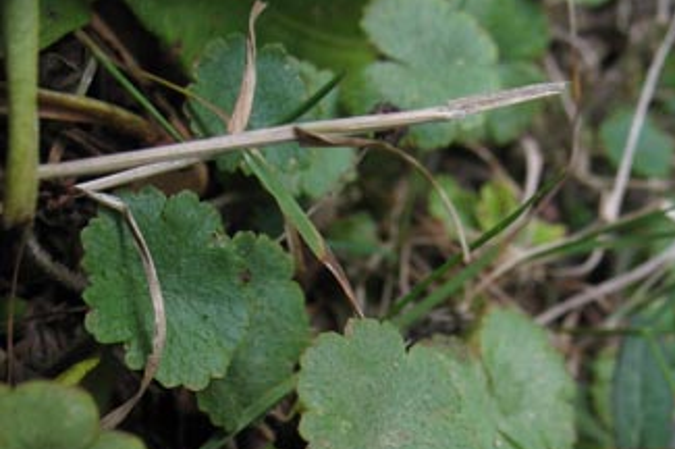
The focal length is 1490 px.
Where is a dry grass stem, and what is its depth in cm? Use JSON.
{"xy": [291, 131], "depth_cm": 14.9}
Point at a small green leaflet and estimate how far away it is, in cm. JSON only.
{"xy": [385, 420], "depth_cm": 14.4}
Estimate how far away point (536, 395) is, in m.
0.172
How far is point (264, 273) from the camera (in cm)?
15.5
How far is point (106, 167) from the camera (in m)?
0.148
